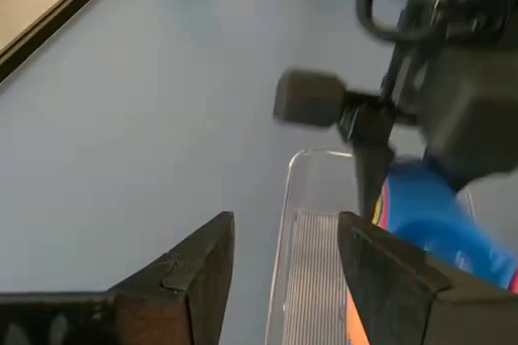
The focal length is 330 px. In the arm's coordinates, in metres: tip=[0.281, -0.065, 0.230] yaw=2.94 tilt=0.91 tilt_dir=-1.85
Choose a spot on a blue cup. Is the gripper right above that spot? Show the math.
Blue cup: pixel (436, 221)
Where the gripper would land: (243, 322)
Gap right in the picture ~ 0.102 m
Gap up in the picture ~ 0.032 m
Picture right, in the arm's axes = (cos(yaw), sin(yaw)) = (cos(2.94), sin(2.94)) = (-0.980, 0.200)
Picture up, in the arm's axes = (-sin(yaw), cos(yaw)) = (-0.200, -0.980)
Move = gap right * picture right + gap up * picture up = 0.102 * (-0.980, 0.200) + 0.032 * (-0.200, -0.980) = (-0.106, -0.011) m
Target = tip + move = (0.281, -0.065) + (-0.106, -0.011) = (0.175, -0.076) m
Distance to move = sqrt((-0.106)**2 + (-0.011)**2) = 0.107 m
Lined up (within 0.02 m)? 0.107 >= 0.02, so no
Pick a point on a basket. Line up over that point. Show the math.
Basket: pixel (320, 247)
Where the gripper would land: (243, 322)
Gap right in the picture ~ 0.085 m
Gap up in the picture ~ 0.078 m
Picture right, in the arm's axes = (cos(yaw), sin(yaw)) = (cos(2.94), sin(2.94)) = (-0.980, 0.200)
Picture up, in the arm's axes = (-sin(yaw), cos(yaw)) = (-0.200, -0.980)
Move = gap right * picture right + gap up * picture up = 0.085 * (-0.980, 0.200) + 0.078 * (-0.200, -0.980) = (-0.099, -0.059) m
Target = tip + move = (0.281, -0.065) + (-0.099, -0.059) = (0.182, -0.124) m
Distance to move = sqrt((-0.099)**2 + (-0.059)**2) = 0.115 m
Lined up before moving (within 0.02 m)? 0.115 >= 0.02, so no
